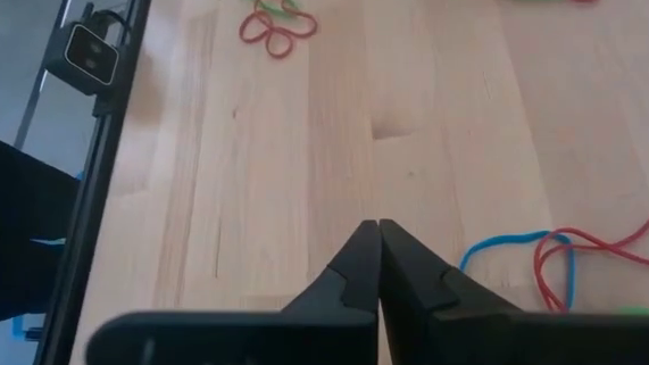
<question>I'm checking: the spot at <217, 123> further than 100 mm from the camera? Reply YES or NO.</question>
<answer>YES</answer>
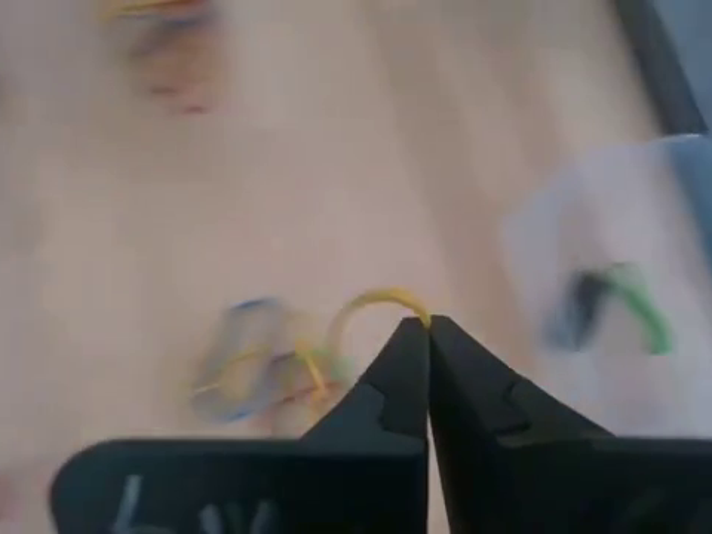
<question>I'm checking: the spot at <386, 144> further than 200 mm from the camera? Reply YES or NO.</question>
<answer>YES</answer>
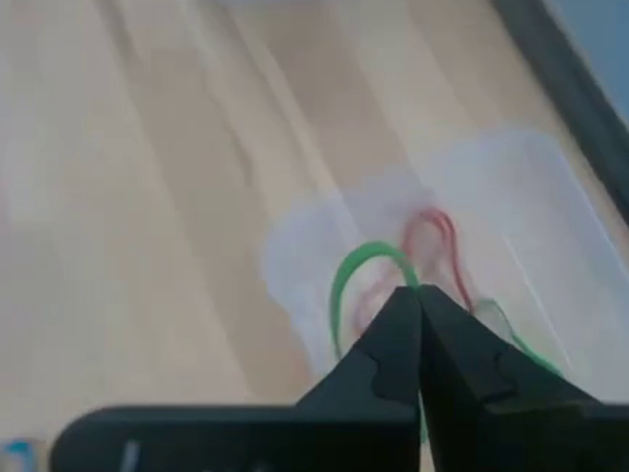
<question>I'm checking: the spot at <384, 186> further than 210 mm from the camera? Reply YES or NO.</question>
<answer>YES</answer>
